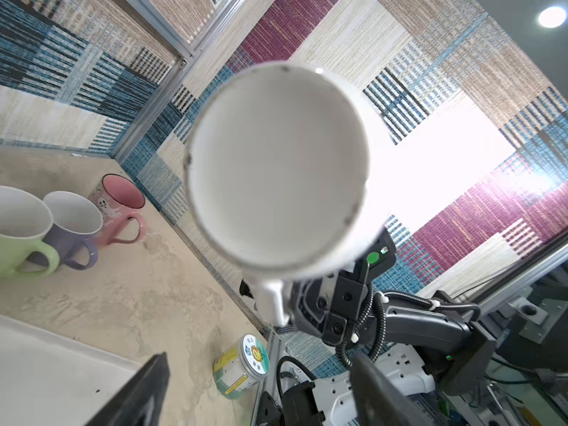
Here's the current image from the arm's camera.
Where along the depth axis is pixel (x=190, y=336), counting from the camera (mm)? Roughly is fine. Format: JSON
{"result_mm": 499}

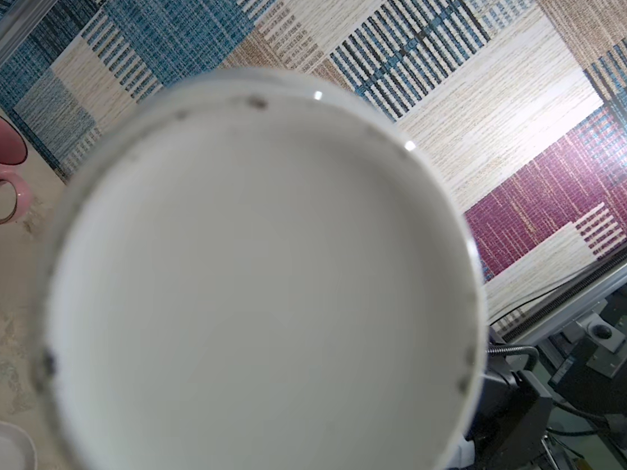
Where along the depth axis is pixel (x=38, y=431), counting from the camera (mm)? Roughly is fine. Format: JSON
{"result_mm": 380}

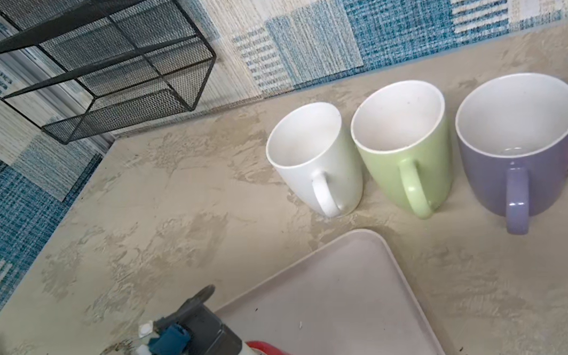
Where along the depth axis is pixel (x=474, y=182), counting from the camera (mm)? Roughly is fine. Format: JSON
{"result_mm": 293}

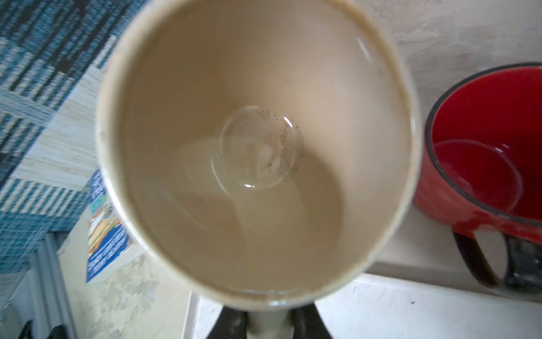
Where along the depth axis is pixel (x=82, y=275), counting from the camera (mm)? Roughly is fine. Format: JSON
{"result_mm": 348}

